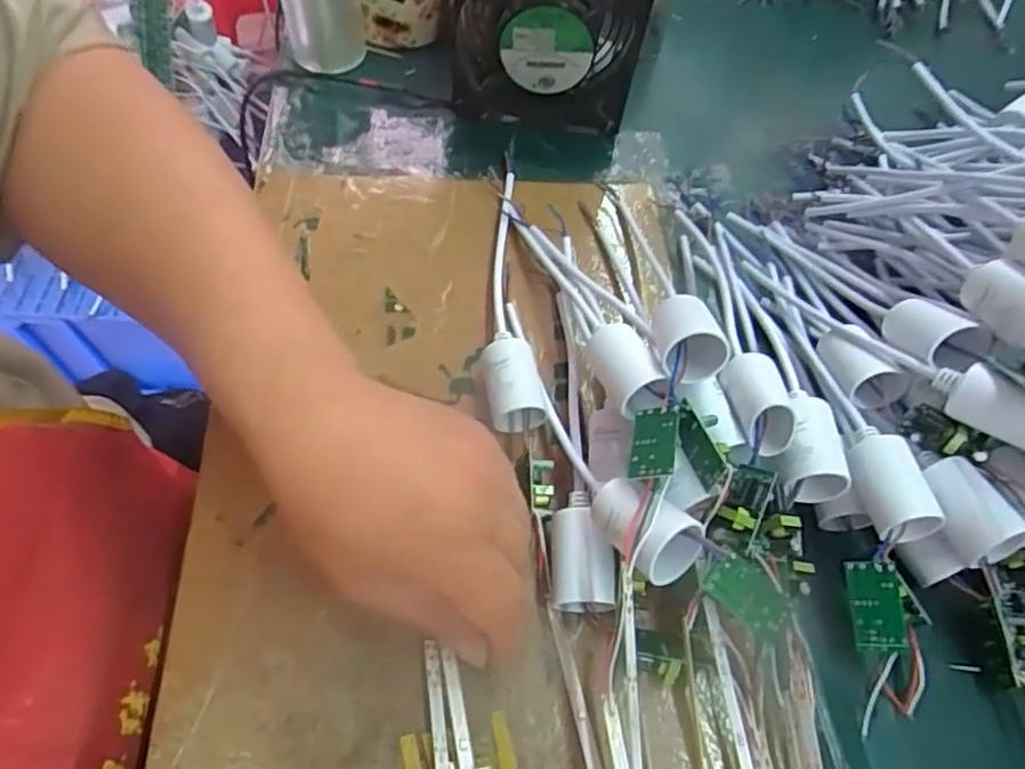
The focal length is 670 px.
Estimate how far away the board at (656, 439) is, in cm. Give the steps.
Endpoints: (657, 407), (650, 479)
Actual span ≈ 3.1 cm
Span in the image = √((657 - 650)² + (479 - 407)²) = 72 px
Distance from the camera = focal length · actual span / span in the image = 670 · 3.1 / 72 = 28.8 cm
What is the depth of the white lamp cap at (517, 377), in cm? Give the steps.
Endpoints: (499, 334), (525, 431)
Actual span ≈ 5.3 cm
Span in the image = √((525 - 499)² + (431 - 334)²) = 100 px
Distance from the camera = focal length · actual span / span in the image = 670 · 5.3 / 100 = 35.5 cm
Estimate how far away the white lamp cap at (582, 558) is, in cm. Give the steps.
Endpoints: (578, 490), (584, 612)
Actual span ≈ 5.7 cm
Span in the image = √((584 - 578)² + (612 - 490)²) = 122 px
Distance from the camera = focal length · actual span / span in the image = 670 · 5.7 / 122 = 31.3 cm
